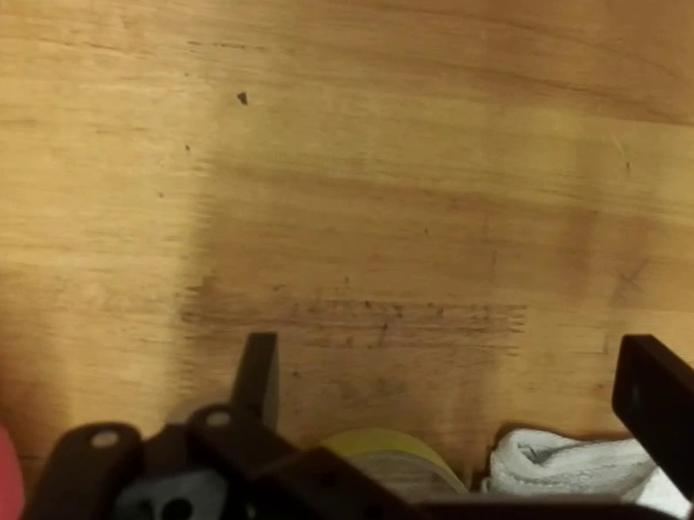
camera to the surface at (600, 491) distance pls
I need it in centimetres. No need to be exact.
26 cm

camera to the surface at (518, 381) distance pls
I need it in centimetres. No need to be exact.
26 cm

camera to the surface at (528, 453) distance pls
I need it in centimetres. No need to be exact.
26 cm

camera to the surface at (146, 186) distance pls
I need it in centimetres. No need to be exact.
23 cm

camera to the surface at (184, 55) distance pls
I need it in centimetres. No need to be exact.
23 cm

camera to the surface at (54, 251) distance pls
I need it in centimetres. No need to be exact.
23 cm

